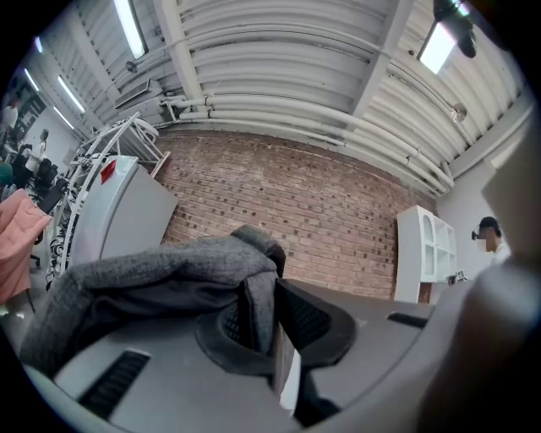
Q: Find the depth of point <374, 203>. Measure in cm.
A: Estimated at 108.9 centimeters.
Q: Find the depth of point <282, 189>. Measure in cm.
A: Estimated at 111.2 centimeters.
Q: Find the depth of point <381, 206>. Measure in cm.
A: Estimated at 107.9 centimeters.
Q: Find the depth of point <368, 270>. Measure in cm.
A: Estimated at 88.8 centimeters.
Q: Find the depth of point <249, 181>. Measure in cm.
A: Estimated at 113.8 centimeters.
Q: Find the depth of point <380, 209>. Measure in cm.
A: Estimated at 107.1 centimeters.
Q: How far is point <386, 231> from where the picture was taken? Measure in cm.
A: The depth is 99.7 centimeters.
